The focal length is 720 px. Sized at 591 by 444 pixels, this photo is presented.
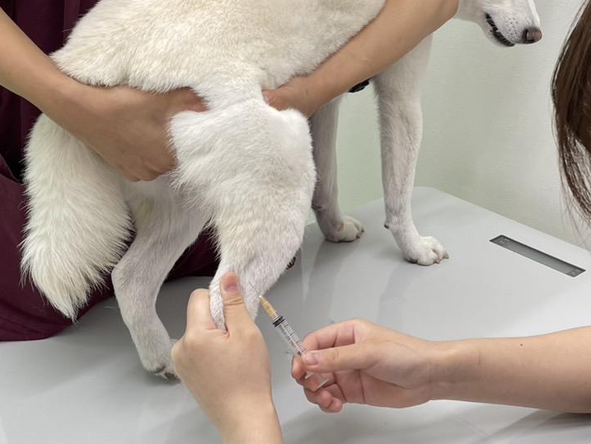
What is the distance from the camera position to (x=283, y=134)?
0.67 metres

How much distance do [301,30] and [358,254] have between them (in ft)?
1.36

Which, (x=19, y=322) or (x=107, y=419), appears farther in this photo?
(x=19, y=322)

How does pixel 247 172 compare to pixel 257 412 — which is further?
pixel 247 172

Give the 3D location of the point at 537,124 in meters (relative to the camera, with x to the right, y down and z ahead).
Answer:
(0.39, -0.16, 1.14)

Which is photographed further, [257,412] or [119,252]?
[119,252]

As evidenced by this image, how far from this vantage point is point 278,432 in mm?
561

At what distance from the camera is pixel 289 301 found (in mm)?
933

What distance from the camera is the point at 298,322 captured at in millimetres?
886

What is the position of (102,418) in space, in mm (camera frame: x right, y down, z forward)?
(-183, 190, 736)

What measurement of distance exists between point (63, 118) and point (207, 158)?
127mm

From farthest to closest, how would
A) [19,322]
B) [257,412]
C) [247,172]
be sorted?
1. [19,322]
2. [247,172]
3. [257,412]

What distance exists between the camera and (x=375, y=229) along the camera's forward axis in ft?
3.72

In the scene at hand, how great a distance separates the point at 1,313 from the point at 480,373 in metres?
0.55

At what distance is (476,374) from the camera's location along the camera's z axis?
63cm

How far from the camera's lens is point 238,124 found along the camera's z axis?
662mm

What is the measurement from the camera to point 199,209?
75cm

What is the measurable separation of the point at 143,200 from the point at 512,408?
421 millimetres

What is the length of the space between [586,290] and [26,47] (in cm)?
69

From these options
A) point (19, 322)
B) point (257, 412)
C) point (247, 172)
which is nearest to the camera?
point (257, 412)

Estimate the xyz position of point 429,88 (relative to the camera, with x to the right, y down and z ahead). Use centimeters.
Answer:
(26, -25, 135)

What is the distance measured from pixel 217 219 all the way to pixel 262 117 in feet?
0.35

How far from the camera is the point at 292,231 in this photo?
27.5 inches
